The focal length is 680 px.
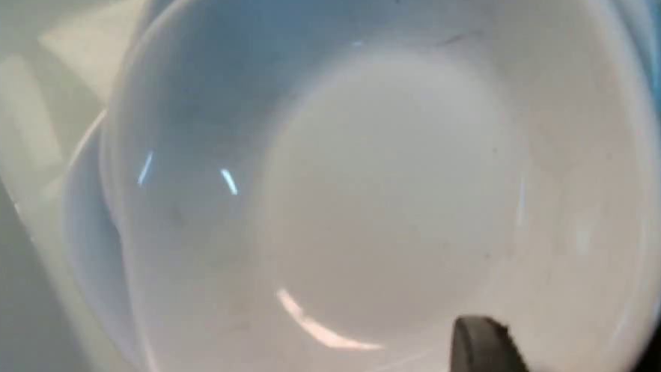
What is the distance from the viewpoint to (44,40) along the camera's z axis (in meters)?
0.38

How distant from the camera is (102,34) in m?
0.37

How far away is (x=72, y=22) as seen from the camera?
376 millimetres

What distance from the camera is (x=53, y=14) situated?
381 mm

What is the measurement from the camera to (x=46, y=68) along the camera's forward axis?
37.2 cm

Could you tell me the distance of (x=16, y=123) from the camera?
365 millimetres

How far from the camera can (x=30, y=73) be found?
373mm

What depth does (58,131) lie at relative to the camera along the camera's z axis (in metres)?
0.36
